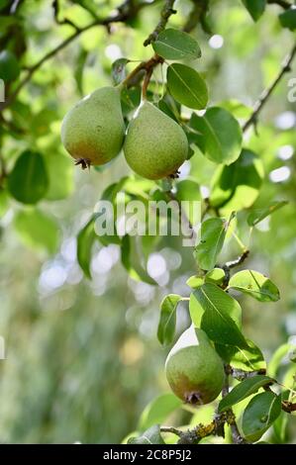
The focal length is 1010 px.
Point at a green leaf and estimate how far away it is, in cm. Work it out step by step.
Position in the image: (217, 315)
Edge pixels: (197, 289), (242, 347)
Apparent size = √((242 − 197)² + (347 − 289)²) = 73 px
True size ≈ 6.1 cm
Depth = focal length × true size / apparent size = 1010 × 6.1 / 73 = 84.4 cm
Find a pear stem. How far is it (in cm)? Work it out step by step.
Position in the image: (143, 67)
Edge pixels: (119, 84), (160, 56)
Apparent size = √((160 − 119)² + (84 − 56)²) = 50 px
True size ≈ 4.4 cm
Depth = focal length × true size / apparent size = 1010 × 4.4 / 50 = 88.9 cm
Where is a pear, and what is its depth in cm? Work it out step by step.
Position in the image: (94, 128)
Edge pixels: (82, 167), (110, 86)
Apparent size = √((110 − 82)² + (167 − 86)²) = 86 px
True size ≈ 7.0 cm
Depth = focal length × true size / apparent size = 1010 × 7.0 / 86 = 82.2 cm
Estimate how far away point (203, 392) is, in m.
0.83
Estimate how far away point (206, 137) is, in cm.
100.6
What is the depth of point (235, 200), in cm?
107.4
